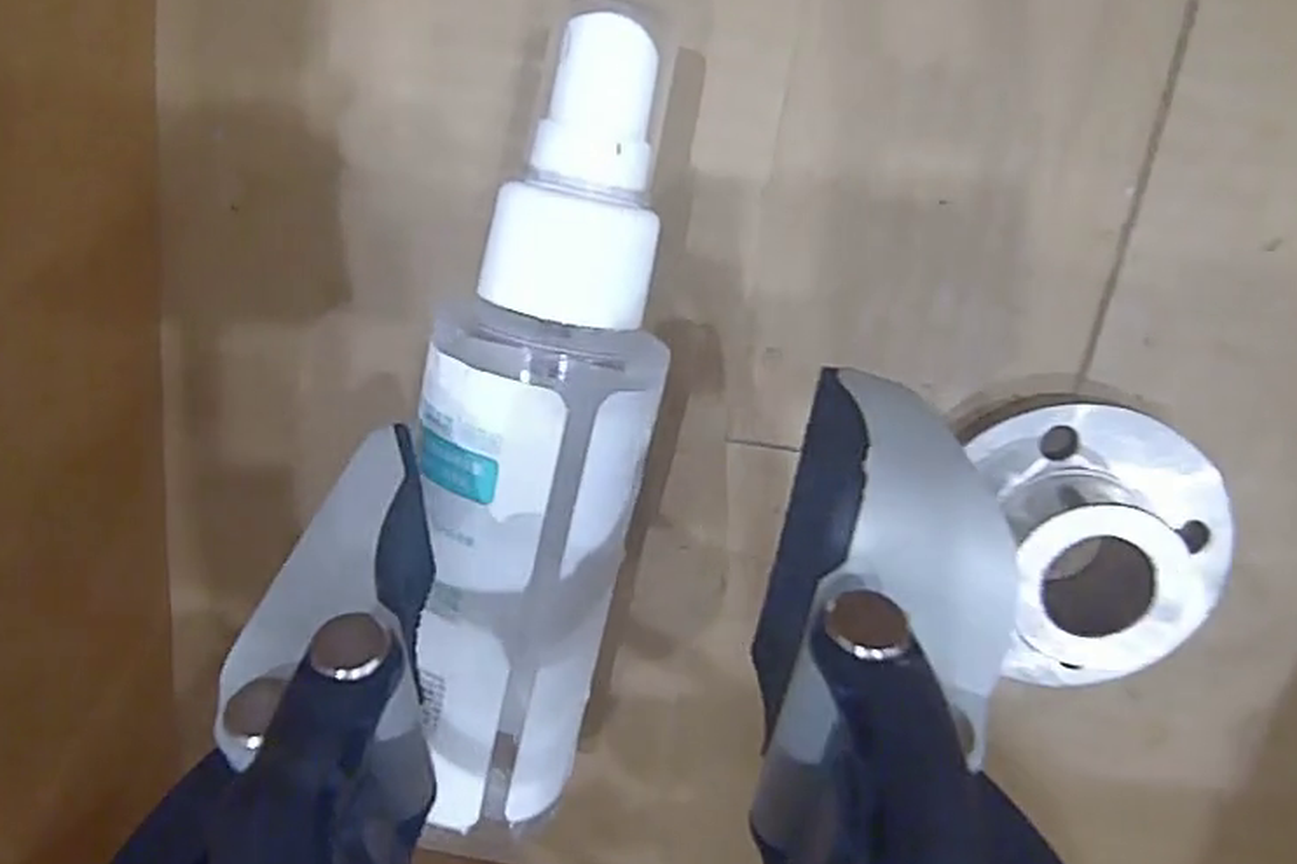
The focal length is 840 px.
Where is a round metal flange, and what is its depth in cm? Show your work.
Pixel: (1123, 529)
Edges: (1085, 402), (1131, 674)
Apparent size = √((1131 − 1085)² + (674 − 402)²) = 276 px
Real size ≈ 4.9 cm
Depth = focal length × real size ÷ apparent size = 840 × 4.9 ÷ 276 = 14.9 cm
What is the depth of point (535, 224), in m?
0.117
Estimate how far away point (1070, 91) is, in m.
0.133
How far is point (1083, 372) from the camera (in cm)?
14.6
